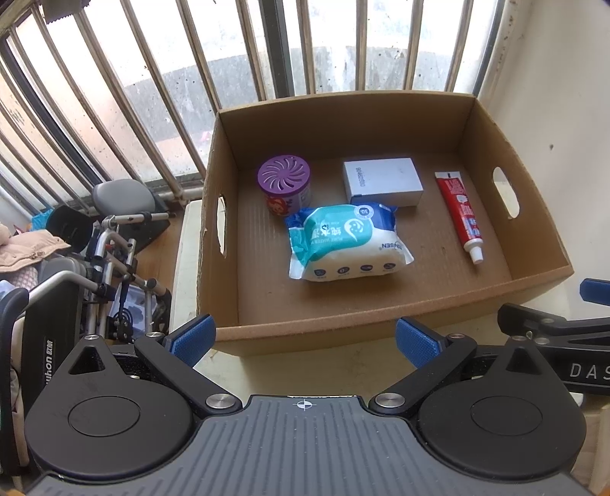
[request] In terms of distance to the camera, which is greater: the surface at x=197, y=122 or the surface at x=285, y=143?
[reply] surface at x=197, y=122
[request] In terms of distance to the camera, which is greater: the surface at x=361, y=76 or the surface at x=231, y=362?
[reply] surface at x=361, y=76
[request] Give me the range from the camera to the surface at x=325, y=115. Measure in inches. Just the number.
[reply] 12.8
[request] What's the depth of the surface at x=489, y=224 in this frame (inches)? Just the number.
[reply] 13.3
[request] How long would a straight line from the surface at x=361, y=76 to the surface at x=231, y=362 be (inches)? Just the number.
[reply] 23.8
